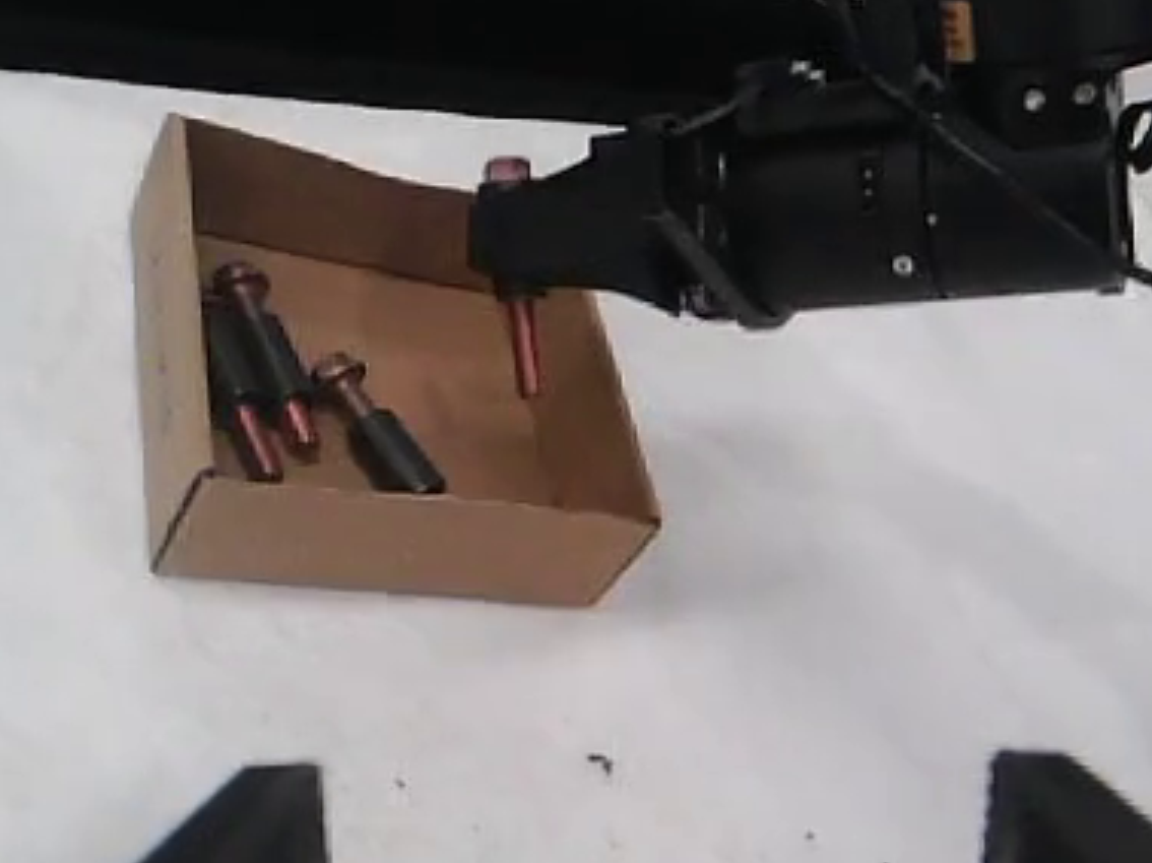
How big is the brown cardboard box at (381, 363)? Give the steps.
Real size ≈ 15.5 cm
Opposite edges: (137, 344), (617, 382)
Size in pixels = √((617 − 137)² + (382 − 344)²) = 482 px
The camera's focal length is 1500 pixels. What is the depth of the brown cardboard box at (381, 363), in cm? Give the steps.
Depth = focal length × real size ÷ size in pixels = 1500 × 15.5 ÷ 482 = 48.2 cm
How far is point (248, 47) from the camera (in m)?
0.63
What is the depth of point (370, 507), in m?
0.43
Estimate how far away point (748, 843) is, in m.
0.48
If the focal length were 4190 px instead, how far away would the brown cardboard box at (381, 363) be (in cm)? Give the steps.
Depth = focal length × real size ÷ size in pixels = 4190 × 15.5 ÷ 482 = 134.7 cm
